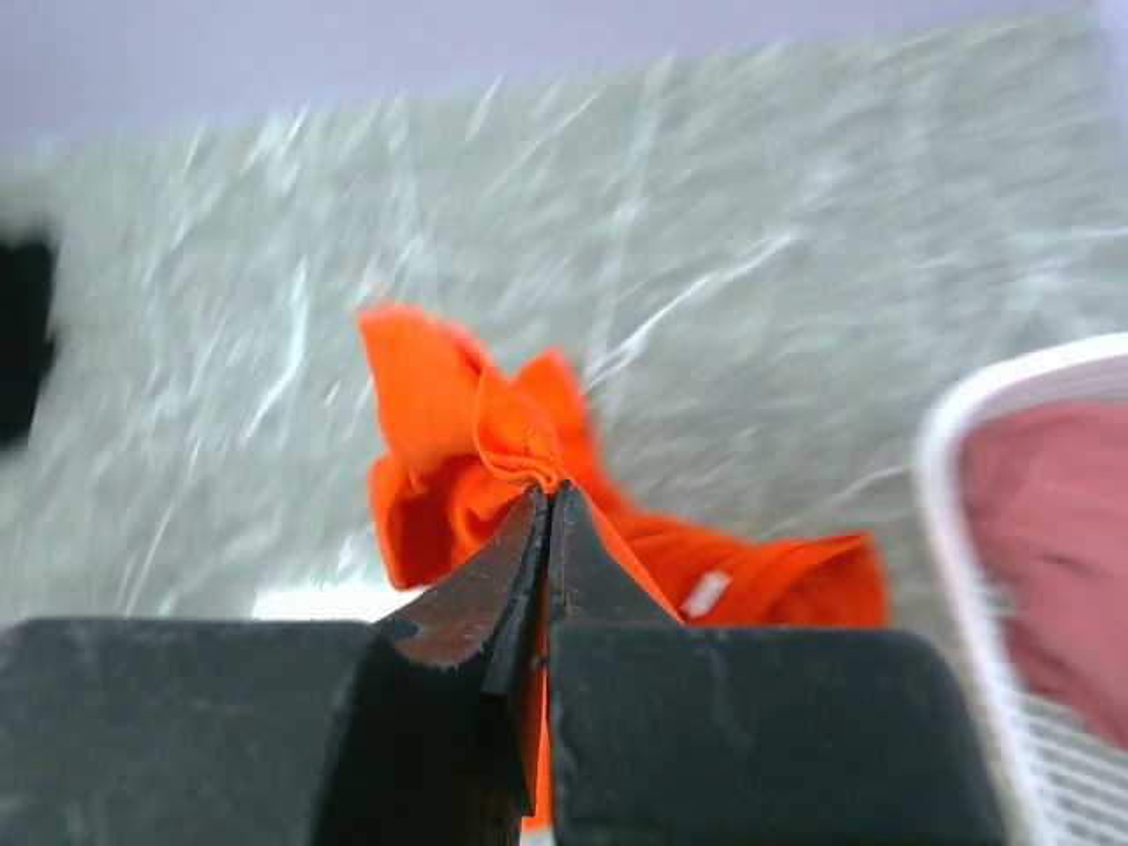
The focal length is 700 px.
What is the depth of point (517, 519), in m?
0.124
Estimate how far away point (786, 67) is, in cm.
57.2
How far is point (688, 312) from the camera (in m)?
0.505
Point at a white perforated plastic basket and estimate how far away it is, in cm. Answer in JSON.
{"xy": [1067, 779], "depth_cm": 36.0}
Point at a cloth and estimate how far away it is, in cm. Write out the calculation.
Pixel: (1044, 471)
Edges: (1044, 406), (1044, 695)
Size in pixels = 695 - 406 = 289 px
True size ≈ 16.0 cm
Depth = focal length × true size / size in pixels = 700 × 16.0 / 289 = 38.8 cm
